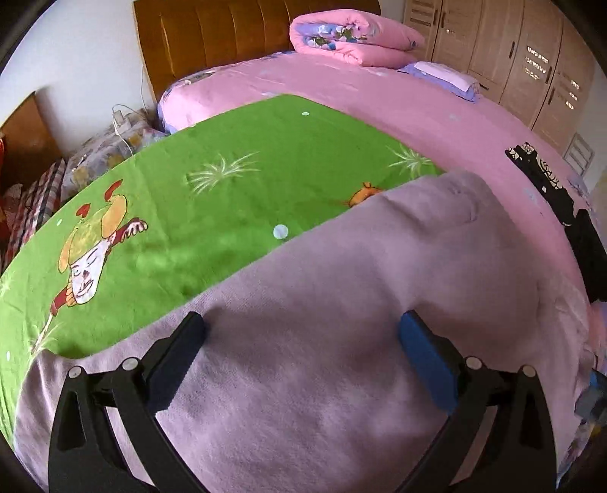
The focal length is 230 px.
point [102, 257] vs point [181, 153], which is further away Point [181, 153].
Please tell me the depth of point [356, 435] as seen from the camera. 0.083 m.
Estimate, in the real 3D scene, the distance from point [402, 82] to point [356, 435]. 1.065 m.
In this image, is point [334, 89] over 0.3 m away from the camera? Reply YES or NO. YES.
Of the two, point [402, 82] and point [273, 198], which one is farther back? Point [402, 82].
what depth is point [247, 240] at 0.144 m.
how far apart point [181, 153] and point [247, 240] 0.148 m.
